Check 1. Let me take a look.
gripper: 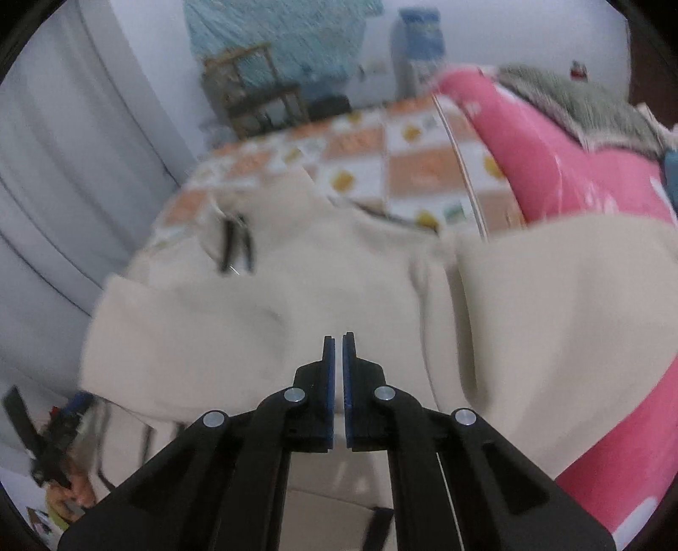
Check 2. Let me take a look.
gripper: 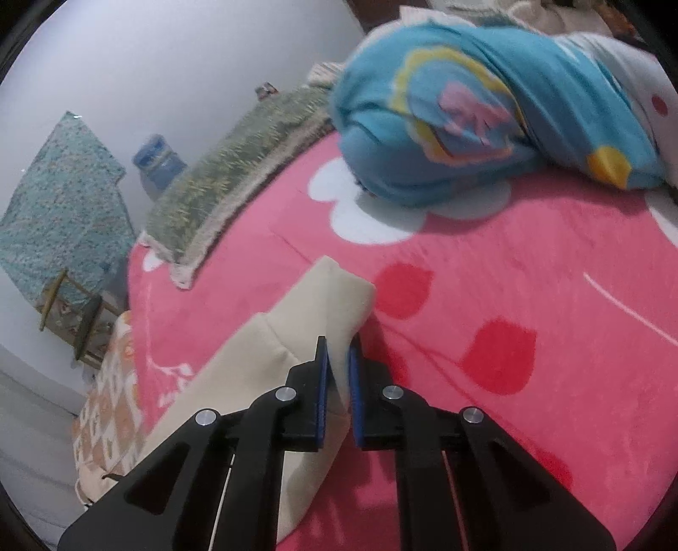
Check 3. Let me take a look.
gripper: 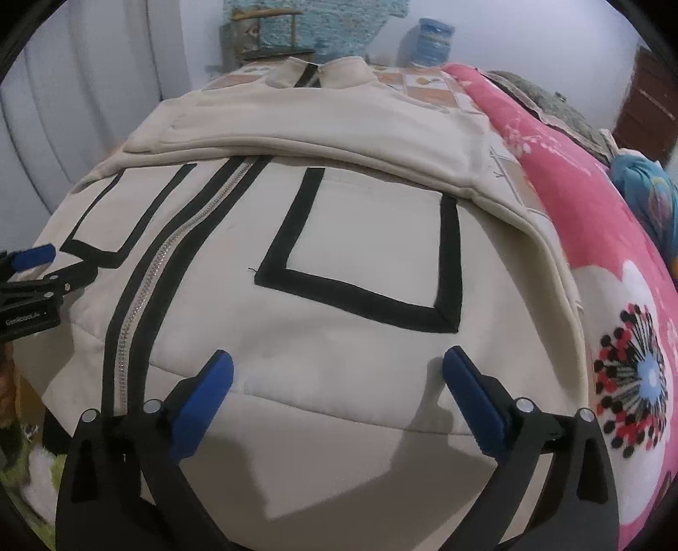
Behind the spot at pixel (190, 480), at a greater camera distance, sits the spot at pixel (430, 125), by 15.9 centimeters.
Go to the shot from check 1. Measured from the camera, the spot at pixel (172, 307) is 25.9 centimeters away.
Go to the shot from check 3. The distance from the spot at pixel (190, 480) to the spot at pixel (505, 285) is 21.1 centimeters.
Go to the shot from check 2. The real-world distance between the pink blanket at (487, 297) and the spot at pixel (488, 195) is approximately 9.8 centimeters.
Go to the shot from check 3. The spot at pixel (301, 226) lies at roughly 16.5 centimeters from the camera.
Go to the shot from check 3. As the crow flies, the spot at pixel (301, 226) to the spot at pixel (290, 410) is 11.1 centimeters.
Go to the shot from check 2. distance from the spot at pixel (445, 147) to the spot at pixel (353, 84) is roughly 9.4 centimeters
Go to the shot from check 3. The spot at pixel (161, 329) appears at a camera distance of 11.4 centimeters.
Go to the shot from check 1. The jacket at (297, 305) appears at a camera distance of 22.8 centimeters.
